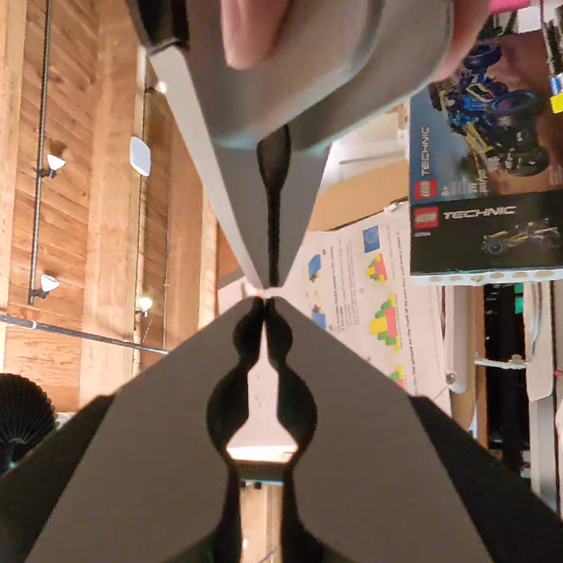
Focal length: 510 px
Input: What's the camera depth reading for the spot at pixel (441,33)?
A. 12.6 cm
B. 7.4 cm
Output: A. 12.6 cm
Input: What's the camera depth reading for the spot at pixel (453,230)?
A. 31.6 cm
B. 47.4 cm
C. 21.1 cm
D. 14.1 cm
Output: B. 47.4 cm
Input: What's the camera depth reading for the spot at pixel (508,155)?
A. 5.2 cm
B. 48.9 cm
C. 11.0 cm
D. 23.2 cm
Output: B. 48.9 cm
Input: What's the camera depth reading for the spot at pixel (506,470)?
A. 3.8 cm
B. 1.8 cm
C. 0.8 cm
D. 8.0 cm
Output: D. 8.0 cm
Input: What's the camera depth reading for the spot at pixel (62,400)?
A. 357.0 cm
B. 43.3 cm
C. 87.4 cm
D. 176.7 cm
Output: A. 357.0 cm
